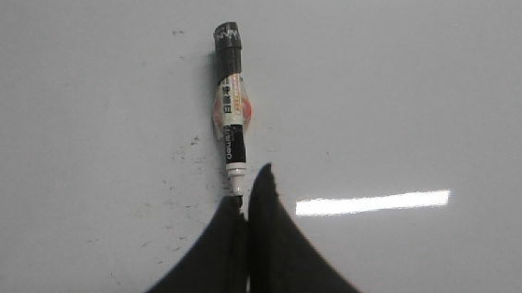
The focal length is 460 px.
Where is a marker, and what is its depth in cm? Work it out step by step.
Location: (231, 116)
Endpoints: (232, 21), (232, 188)
Span in the image = 188 - 21 = 167 px
True span ~ 12.4 cm
Distance = focal length * true span / span in the image = 460 * 12.4 / 167 = 34.2 cm
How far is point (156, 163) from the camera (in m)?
0.35
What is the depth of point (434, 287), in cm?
32.2
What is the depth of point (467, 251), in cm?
32.7
